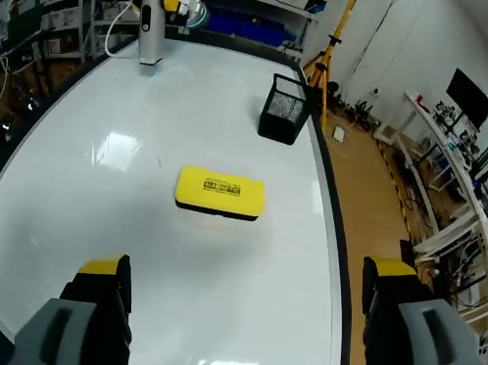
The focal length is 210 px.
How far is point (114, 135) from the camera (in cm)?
28.7
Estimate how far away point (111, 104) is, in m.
0.33
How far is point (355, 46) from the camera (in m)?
1.88
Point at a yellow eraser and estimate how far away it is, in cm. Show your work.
Location: (206, 190)
Endpoints: (178, 184), (264, 203)
Apparent size = sqrt((264 - 178)^2 + (203 - 184)^2) = 88 px
Actual size: about 11.1 cm
Distance from the camera = focal length * actual size / apparent size = 210 * 11.1 / 88 = 26.5 cm
